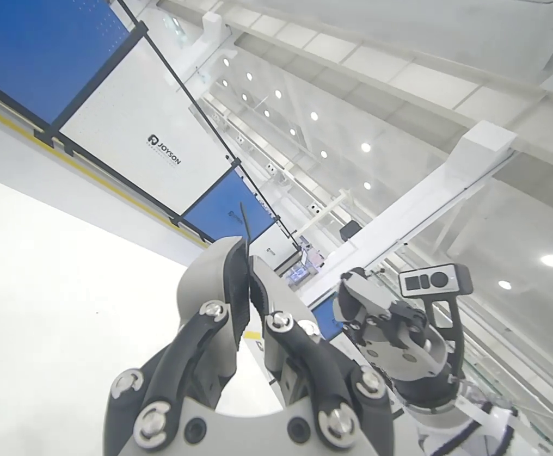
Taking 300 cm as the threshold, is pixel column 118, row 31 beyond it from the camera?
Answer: No.
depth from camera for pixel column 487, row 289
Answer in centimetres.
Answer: Maybe 418.3 cm.
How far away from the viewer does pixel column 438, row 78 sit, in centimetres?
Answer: Around 321.2 cm.
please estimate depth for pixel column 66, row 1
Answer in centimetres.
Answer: Depth: 140.0 cm.
